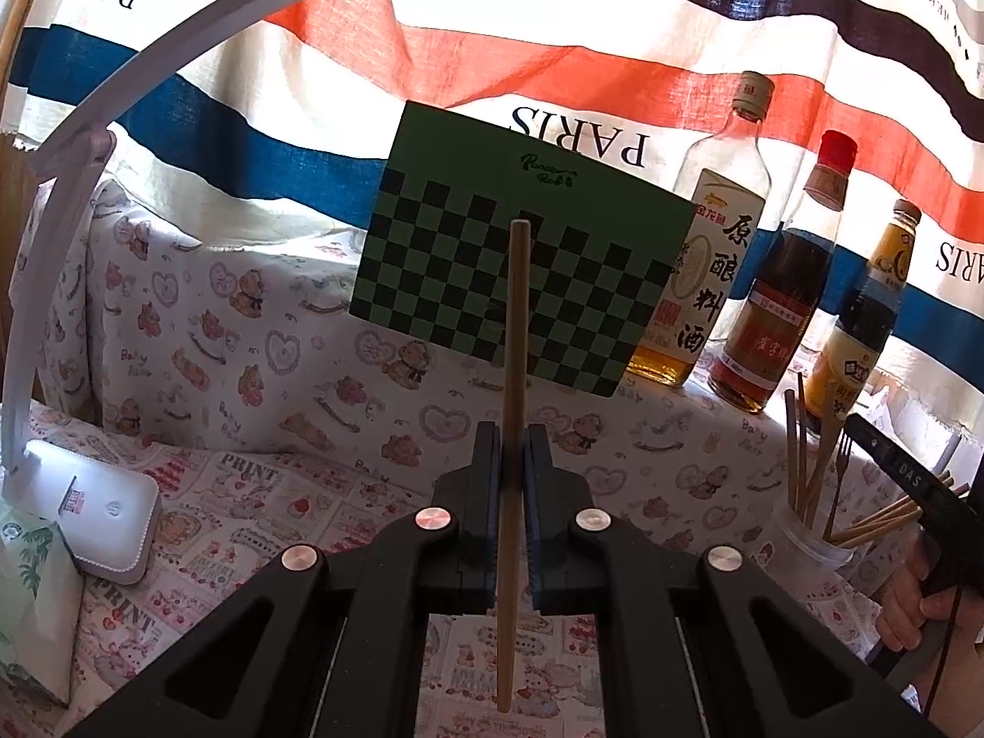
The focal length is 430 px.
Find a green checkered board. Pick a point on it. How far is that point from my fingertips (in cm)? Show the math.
Where the fingertips would meet: at (504, 436), depth ≈ 13.1 cm
Green checkered board: at (431, 278), depth ≈ 23.9 cm
Ahead = object depth − fingertip depth = 23.9 − 13.1 = 10.8 cm
Right of the fingertips ≈ -4.1 cm
Down from the fingertips ≈ -6.1 cm
Distance = √(ahead² + right² + down²) = √(10.8² + (-4.1)² + (-6.1)²) = 13.1 cm
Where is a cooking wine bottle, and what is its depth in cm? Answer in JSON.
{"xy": [785, 294], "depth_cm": 29.2}
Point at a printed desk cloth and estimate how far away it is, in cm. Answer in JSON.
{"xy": [233, 509], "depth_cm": 24.1}
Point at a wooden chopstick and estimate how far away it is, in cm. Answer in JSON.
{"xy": [513, 430], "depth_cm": 11.1}
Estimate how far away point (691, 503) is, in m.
0.322
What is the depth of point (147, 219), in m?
0.255
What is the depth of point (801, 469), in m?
0.264
